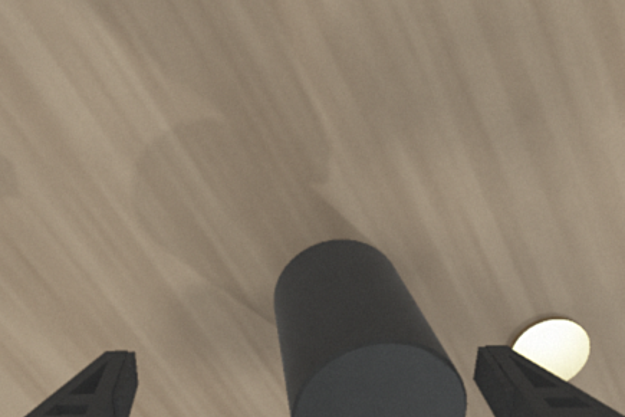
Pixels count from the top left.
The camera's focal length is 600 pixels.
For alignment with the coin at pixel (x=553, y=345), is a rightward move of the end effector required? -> Yes.
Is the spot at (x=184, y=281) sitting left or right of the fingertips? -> Left.
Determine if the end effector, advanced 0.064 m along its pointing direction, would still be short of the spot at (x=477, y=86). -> No.
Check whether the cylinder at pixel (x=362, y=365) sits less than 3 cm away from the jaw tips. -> Yes.
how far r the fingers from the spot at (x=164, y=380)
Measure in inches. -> 2.5 in.
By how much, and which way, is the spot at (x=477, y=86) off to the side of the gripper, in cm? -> Right 4.2 cm.
